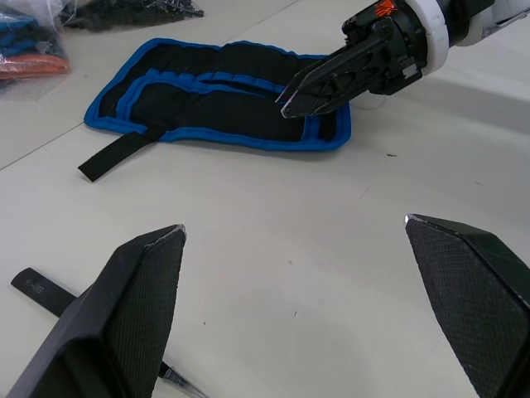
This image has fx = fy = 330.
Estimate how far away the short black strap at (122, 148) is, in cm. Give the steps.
True span ≈ 6.1 cm
Endpoints: (84, 174), (151, 130)
Span in pixels = sqrt((151 - 84)^2 + (174 - 130)^2) = 80 px
Distance = focal length * true span / span in pixels = 330 * 6.1 / 80 = 25.2 cm
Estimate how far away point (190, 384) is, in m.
0.146
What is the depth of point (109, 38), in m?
0.382
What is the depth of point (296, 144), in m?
0.248
